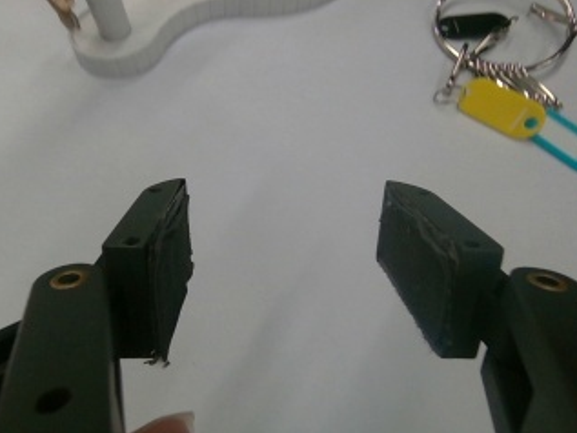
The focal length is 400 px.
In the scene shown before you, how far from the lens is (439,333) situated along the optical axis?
87 mm

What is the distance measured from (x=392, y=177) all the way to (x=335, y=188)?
0.107 ft

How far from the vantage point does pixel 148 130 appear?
8.86 inches

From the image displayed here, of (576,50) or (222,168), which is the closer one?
(222,168)

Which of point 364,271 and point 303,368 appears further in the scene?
point 364,271

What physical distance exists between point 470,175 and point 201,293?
159 millimetres

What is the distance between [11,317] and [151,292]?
145mm

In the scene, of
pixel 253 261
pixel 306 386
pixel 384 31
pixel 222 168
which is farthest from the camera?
pixel 384 31

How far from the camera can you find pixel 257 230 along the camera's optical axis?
202 millimetres

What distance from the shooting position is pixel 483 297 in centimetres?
8.2

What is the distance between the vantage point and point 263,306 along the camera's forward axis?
18.5cm

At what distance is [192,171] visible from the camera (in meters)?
0.215

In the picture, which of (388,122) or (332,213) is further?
(388,122)

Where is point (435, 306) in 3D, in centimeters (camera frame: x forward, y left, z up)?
(8.8, -3.2, -2.0)

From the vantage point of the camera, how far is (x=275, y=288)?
0.189 metres

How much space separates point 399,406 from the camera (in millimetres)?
171

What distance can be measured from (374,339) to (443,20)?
22.3cm

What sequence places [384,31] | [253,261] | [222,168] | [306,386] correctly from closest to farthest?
[306,386]
[253,261]
[222,168]
[384,31]

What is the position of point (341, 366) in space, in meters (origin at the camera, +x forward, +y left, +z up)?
(0.176, -0.023, -0.066)

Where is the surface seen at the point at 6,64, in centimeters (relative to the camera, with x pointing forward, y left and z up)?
(24.1, 18.2, 9.8)

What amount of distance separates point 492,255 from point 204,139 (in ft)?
0.584

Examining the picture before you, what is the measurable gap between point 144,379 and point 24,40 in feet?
0.775

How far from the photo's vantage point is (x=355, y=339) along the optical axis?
7.16 inches
